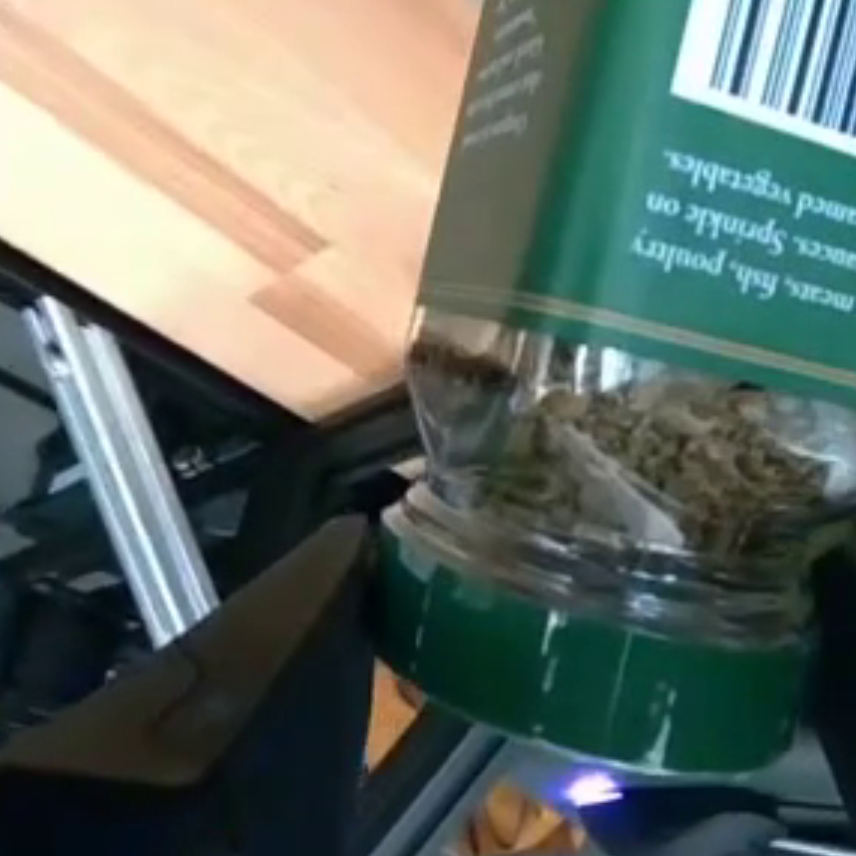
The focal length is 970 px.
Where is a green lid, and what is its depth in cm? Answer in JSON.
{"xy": [662, 704], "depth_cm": 8.0}
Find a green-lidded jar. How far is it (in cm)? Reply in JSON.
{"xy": [764, 25], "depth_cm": 7.4}
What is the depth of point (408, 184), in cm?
26.8
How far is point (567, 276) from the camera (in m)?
0.07
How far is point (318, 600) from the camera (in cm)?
8.3
